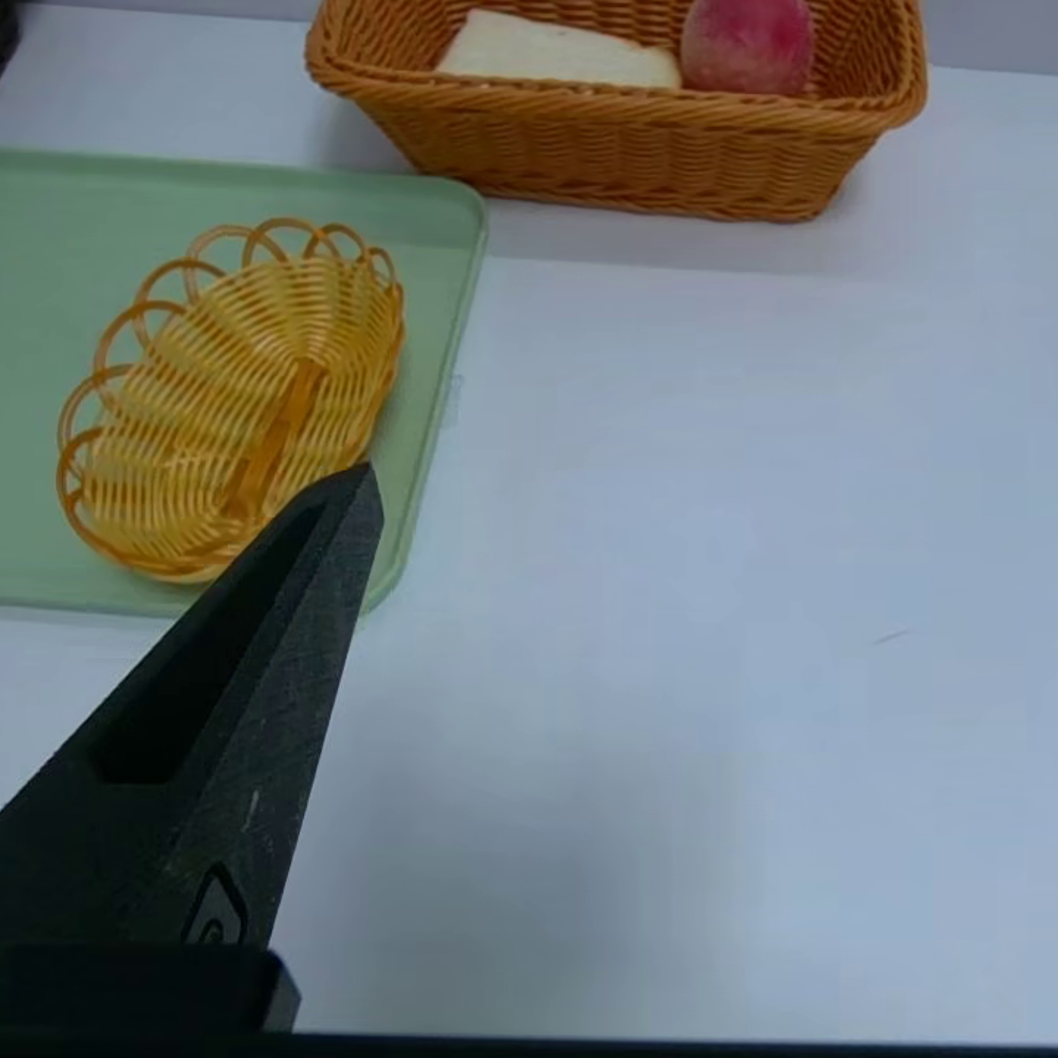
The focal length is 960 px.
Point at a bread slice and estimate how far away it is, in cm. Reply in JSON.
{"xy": [504, 46], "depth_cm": 53.0}
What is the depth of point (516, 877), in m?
0.329
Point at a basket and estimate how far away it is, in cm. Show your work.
Location: (726, 156)
Opposite edges: (362, 110), (919, 110)
Span in the image = 919 - 362 = 557 px
Physical span ≈ 25.9 cm
Depth = focal length * physical span / span in the image = 960 * 25.9 / 557 = 44.6 cm
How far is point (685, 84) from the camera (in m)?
0.530
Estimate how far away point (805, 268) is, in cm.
49.5
